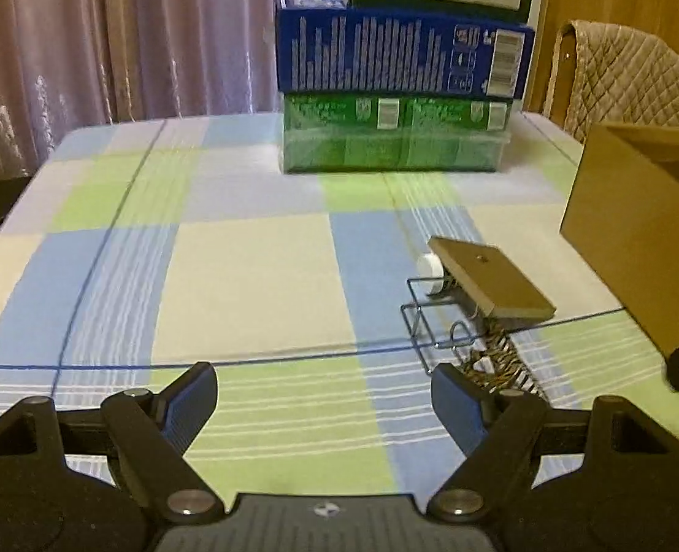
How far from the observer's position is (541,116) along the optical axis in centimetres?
72.5

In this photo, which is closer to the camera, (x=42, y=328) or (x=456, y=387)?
(x=456, y=387)

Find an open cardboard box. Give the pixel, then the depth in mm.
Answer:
(673, 250), 292 mm

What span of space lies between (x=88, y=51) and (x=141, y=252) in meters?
1.210

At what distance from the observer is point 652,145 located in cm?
39.2

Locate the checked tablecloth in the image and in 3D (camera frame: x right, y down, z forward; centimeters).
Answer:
(245, 269), at (-7.9, -0.6, 37.9)

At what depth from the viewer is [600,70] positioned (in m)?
0.634

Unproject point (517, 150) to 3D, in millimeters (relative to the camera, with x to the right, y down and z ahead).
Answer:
(255, -177, 600)

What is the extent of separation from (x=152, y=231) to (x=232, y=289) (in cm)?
11.8

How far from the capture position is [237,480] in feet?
0.779

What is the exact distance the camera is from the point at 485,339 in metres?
0.332

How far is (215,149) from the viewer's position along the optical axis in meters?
0.549

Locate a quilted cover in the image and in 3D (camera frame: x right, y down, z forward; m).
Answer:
(637, 77), at (0.551, -0.356, 0.652)

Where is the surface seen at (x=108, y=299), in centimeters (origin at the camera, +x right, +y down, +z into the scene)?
(-18.7, 2.0, 34.0)

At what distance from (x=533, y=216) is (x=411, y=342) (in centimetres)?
24.1

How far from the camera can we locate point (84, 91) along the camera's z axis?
4.105 feet

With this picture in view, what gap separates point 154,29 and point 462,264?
1.285m

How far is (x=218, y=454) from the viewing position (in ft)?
0.821

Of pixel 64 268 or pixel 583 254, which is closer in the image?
pixel 64 268

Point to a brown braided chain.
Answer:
(499, 360)

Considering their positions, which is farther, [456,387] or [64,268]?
[64,268]

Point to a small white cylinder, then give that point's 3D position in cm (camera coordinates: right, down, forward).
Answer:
(429,265), at (7.0, -0.8, 35.2)
